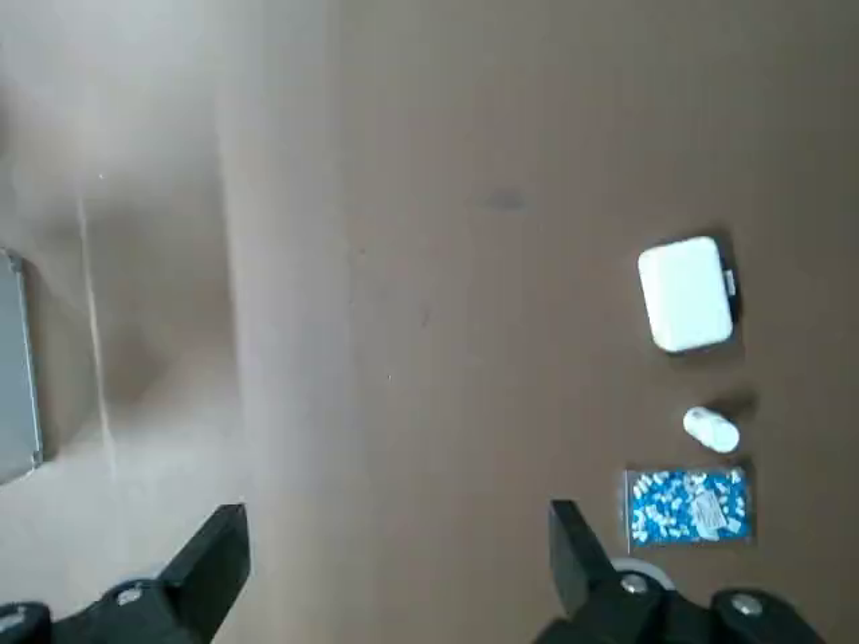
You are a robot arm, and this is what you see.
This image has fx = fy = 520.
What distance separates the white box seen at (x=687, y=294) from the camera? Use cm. 52.3 centimeters
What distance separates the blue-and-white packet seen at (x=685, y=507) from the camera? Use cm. 56.5 centimeters
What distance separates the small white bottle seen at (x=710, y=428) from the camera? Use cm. 52.1 centimeters
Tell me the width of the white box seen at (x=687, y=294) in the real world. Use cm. 10.7 centimeters
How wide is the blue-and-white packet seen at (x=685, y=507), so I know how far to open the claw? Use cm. 8.3 centimeters
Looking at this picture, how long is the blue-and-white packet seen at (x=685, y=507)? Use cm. 14.0 centimeters
